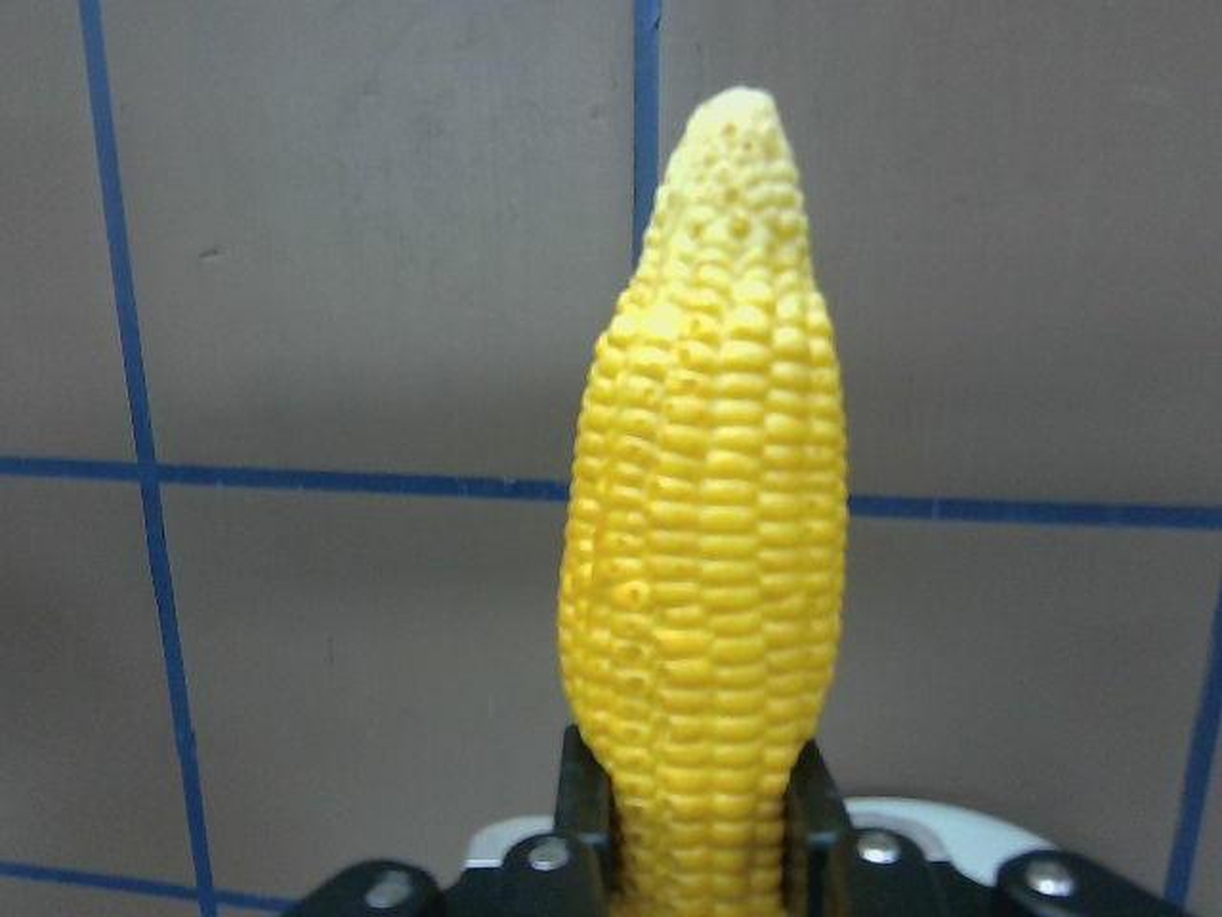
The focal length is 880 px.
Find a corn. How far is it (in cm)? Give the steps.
Pixel: (701, 572)
Edge pixels: (571, 493), (845, 513)
Span in the image = sqrt((845 - 571)^2 + (513 - 493)^2) = 275 px
Real span: about 4.4 cm
Depth = focal length * real span / span in the image = 880 * 4.4 / 275 = 14.1 cm
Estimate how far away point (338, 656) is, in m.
0.416
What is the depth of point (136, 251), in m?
0.388
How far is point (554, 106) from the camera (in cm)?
34.3
